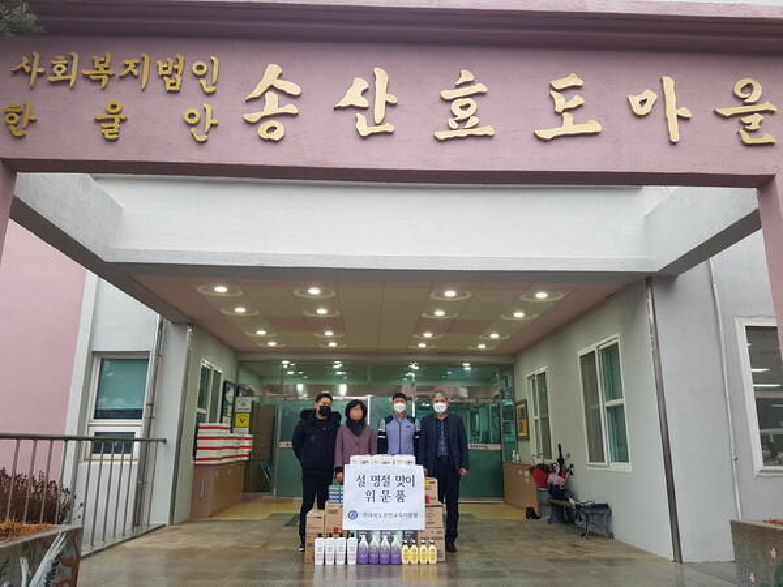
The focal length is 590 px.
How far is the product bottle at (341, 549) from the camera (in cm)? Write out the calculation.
Opposite edges: (341, 532), (339, 565)
True span ≈ 31.7 cm
Apparent span = √((341 - 339)² + (565 - 532)²) = 33 px
Depth = focal length · true span / apparent span = 590 · 31.7 / 33 = 566.8 cm
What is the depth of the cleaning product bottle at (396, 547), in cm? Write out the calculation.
Opposite edges: (395, 534), (396, 564)
True span ≈ 29.4 cm
Apparent span = √((396 - 395)² + (564 - 534)²) = 30 px
Depth = focal length · true span / apparent span = 590 · 29.4 / 30 = 578.2 cm
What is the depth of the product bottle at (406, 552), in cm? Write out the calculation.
Opposite edges: (405, 542), (406, 564)
True span ≈ 21.4 cm
Apparent span = √((406 - 405)² + (564 - 542)²) = 22 px
Depth = focal length · true span / apparent span = 590 · 21.4 / 22 = 573.9 cm
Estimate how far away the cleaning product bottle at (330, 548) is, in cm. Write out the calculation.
Opposite edges: (330, 535), (329, 565)
True span ≈ 29.0 cm
Apparent span = √((330 - 329)² + (565 - 535)²) = 30 px
Depth = focal length · true span / apparent span = 590 · 29.0 / 30 = 570.3 cm
